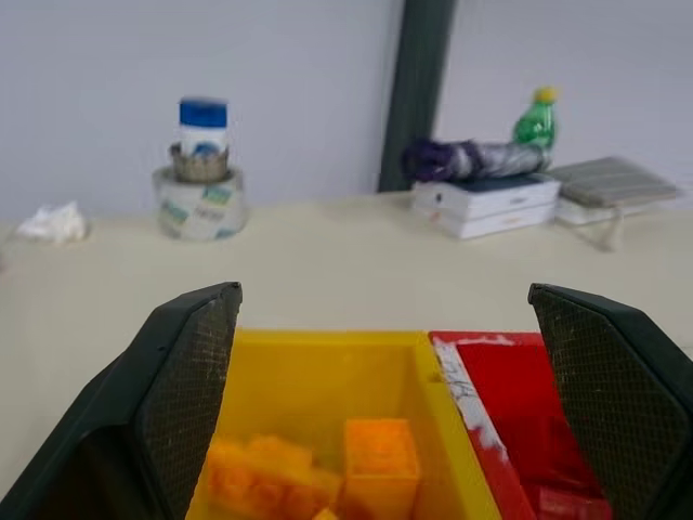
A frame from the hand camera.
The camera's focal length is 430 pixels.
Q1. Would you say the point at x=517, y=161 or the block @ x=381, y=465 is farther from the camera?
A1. The point at x=517, y=161.

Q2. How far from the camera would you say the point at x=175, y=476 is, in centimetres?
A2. About 6.5cm.

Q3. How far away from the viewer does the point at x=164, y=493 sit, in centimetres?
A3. About 6.2cm.

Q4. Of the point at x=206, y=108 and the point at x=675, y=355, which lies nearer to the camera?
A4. The point at x=675, y=355.

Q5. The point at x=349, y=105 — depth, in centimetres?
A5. About 81.1cm.

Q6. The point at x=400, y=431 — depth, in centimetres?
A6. About 20.1cm.

